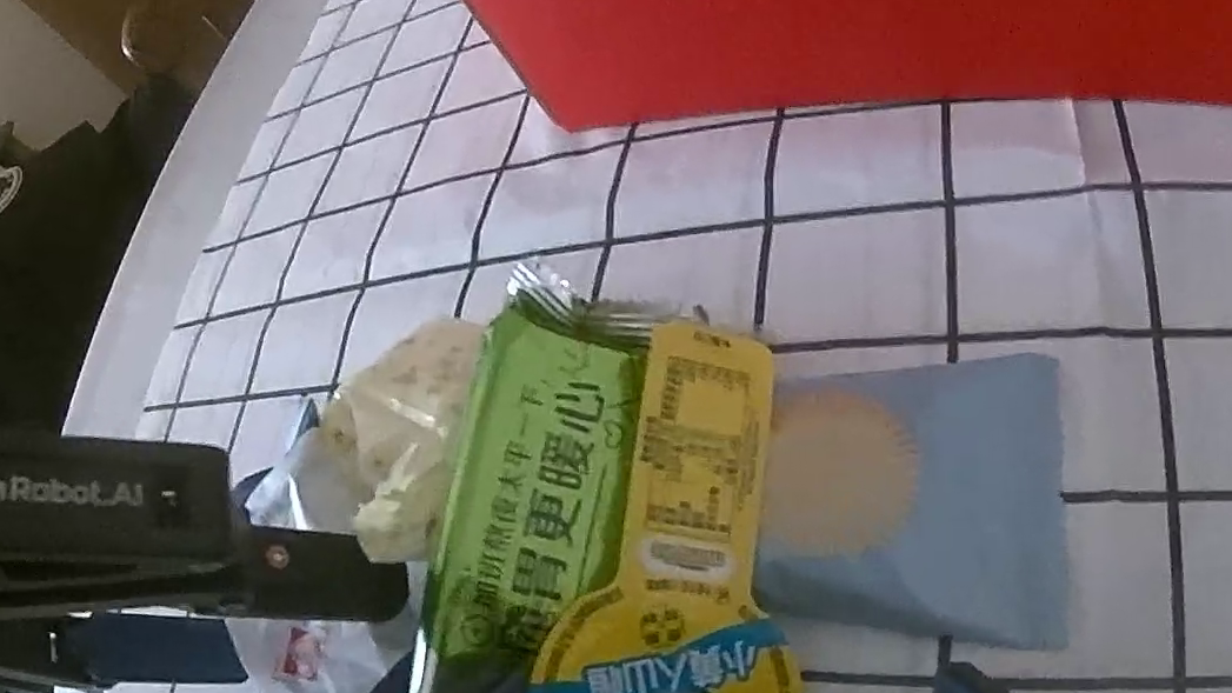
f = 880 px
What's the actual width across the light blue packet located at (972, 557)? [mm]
59 millimeters
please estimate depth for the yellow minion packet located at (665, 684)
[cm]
15.6 centimeters
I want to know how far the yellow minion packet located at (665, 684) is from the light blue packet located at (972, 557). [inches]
2.5 inches
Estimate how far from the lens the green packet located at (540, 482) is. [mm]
162 millimeters
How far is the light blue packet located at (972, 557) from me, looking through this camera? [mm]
168 millimeters
